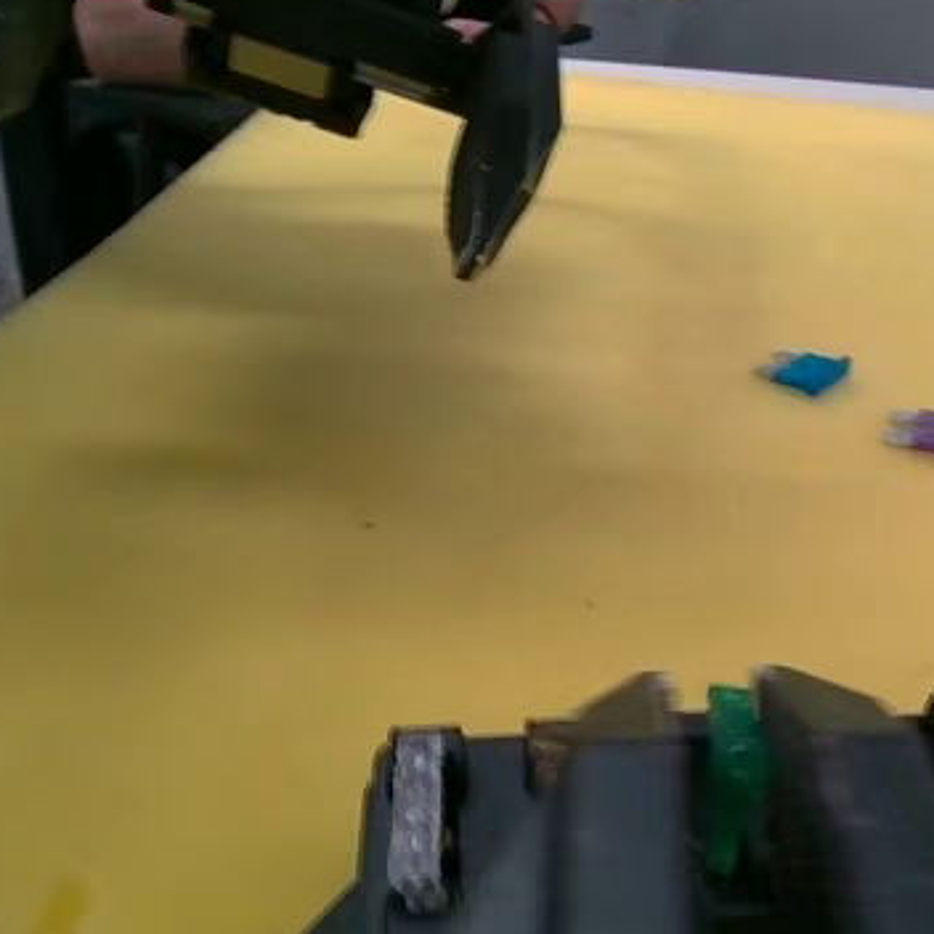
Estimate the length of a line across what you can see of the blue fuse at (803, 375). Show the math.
Physical span ≈ 2.0 cm
Edges: (762, 375), (847, 375)
Span in pixels = 847 − 762 = 85 px
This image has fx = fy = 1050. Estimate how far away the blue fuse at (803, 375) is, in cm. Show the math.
Distance from the camera = focal length × physical span / span in pixels = 1050 × 2.0 / 85 = 24.7 cm
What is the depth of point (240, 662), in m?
0.160
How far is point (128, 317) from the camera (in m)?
0.255
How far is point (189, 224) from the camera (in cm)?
30.7
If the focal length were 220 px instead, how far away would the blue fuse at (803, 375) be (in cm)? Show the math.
Distance from the camera = focal length × physical span / span in pixels = 220 × 2.0 / 85 = 5.2 cm
